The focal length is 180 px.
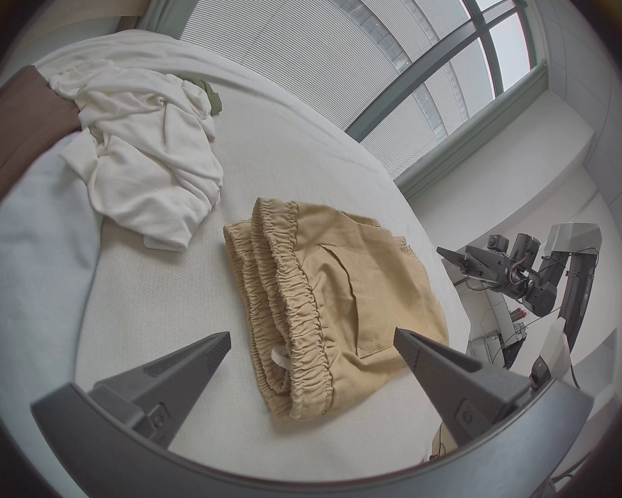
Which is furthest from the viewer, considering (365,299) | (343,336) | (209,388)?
(365,299)

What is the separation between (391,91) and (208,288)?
5.156 feet

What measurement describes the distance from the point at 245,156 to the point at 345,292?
0.220 metres

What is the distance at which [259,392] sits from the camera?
9.9 cm

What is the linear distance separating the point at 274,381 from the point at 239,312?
2.24 inches

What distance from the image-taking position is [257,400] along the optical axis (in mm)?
94

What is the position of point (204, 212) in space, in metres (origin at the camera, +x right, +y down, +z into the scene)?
(-0.087, -0.030, 0.127)

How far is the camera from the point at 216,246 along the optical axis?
0.138 m

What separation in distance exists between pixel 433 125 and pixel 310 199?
1686mm

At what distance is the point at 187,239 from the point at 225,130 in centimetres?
21.1

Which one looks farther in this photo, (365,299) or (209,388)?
(365,299)

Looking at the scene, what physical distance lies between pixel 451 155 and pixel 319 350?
2.081 meters

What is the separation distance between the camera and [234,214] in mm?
166

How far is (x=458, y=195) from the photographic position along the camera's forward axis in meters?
1.473

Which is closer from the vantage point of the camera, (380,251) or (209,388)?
(209,388)

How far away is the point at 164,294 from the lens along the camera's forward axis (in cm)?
9.4

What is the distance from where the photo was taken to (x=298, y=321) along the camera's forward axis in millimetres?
103

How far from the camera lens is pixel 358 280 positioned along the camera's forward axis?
0.169m

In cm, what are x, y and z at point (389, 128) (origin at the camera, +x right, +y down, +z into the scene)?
(61.7, -94.5, 113.8)

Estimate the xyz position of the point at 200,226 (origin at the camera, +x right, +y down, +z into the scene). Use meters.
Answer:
(-0.096, -0.019, 0.136)

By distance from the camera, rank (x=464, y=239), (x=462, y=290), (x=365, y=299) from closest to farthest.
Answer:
(x=365, y=299)
(x=464, y=239)
(x=462, y=290)

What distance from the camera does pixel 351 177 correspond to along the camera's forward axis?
470 mm

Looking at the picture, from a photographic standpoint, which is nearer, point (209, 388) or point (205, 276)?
point (209, 388)
